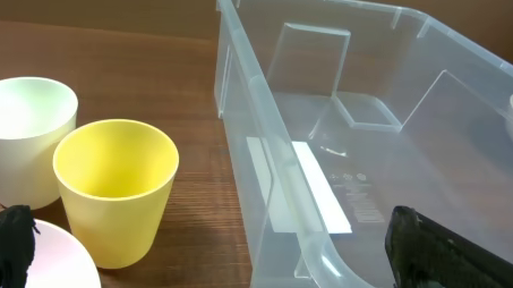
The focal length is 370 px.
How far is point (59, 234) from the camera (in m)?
0.219
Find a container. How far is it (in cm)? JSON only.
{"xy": [364, 98], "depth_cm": 51.9}
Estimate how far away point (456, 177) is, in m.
0.374
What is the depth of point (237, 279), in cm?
26.3
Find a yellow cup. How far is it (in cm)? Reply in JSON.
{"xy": [117, 155], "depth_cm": 26.7}
